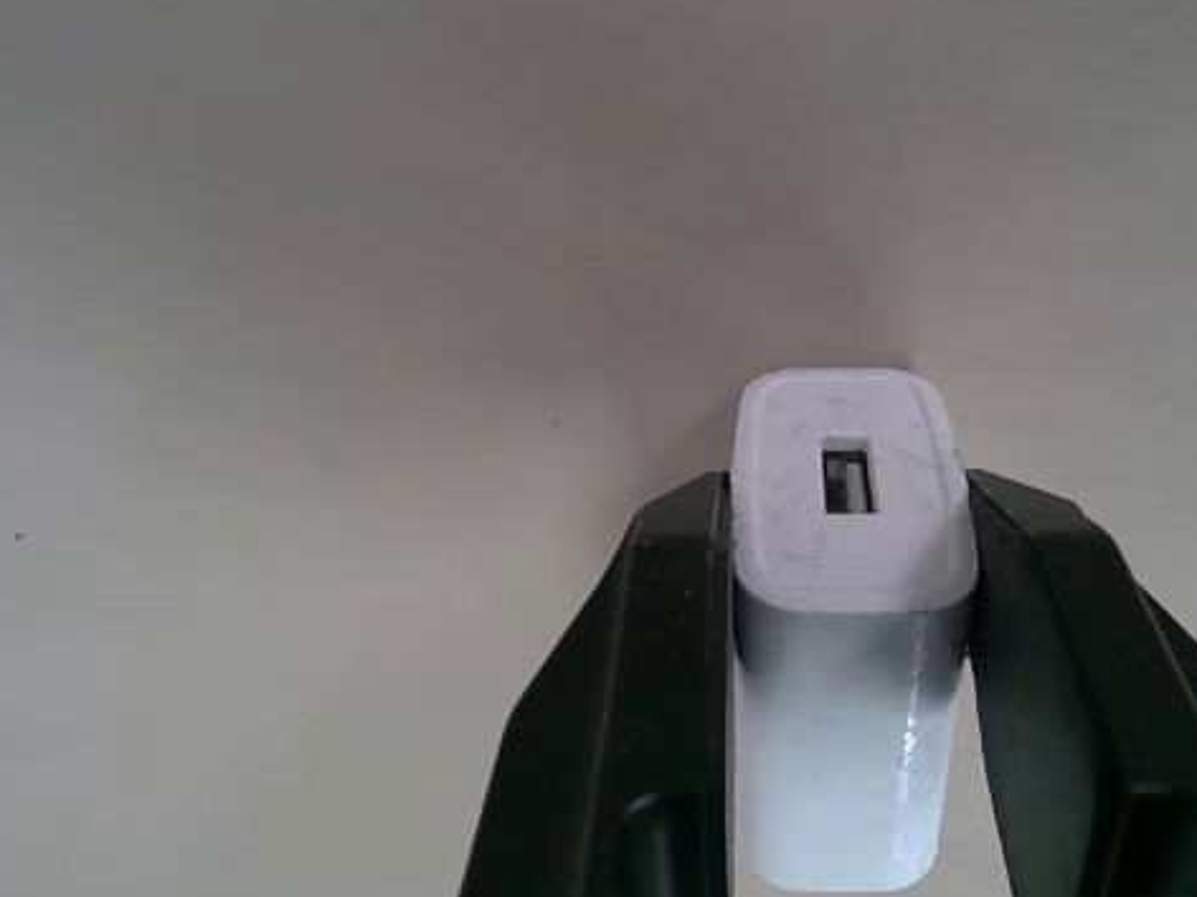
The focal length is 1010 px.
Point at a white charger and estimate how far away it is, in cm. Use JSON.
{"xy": [853, 584], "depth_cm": 8.7}
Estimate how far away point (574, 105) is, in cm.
9.5
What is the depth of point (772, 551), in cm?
9.0
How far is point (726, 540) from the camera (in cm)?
8.5
